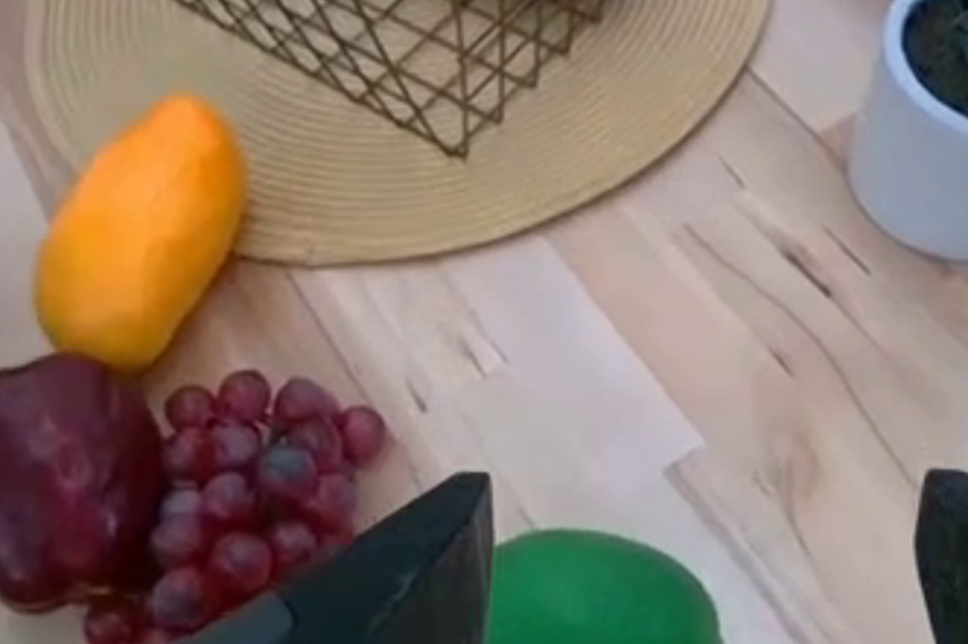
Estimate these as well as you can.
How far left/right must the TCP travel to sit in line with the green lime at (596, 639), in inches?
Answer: 0.6 in left
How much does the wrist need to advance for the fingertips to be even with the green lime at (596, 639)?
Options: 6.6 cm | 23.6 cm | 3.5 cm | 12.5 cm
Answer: 12.5 cm
